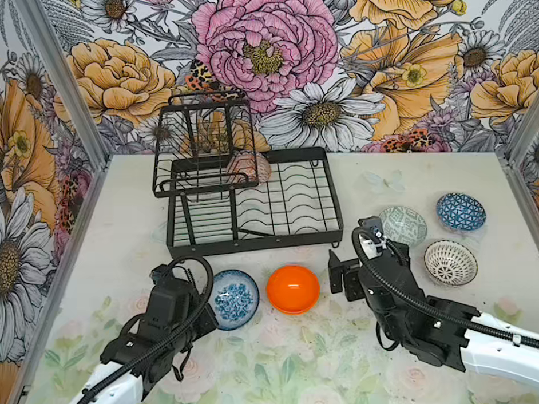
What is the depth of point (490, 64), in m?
1.06
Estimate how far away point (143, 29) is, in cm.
98.1
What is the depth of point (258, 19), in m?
0.97
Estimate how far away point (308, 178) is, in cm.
115.6
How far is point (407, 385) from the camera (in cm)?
84.1
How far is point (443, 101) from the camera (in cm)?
114.3
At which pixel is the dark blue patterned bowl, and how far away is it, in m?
(461, 212), 1.090 m
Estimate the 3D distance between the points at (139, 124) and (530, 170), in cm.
109.0
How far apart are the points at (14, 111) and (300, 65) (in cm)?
62.7
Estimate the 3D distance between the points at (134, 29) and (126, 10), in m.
0.04
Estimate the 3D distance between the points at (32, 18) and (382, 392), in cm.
104.8
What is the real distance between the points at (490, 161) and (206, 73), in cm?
82.7
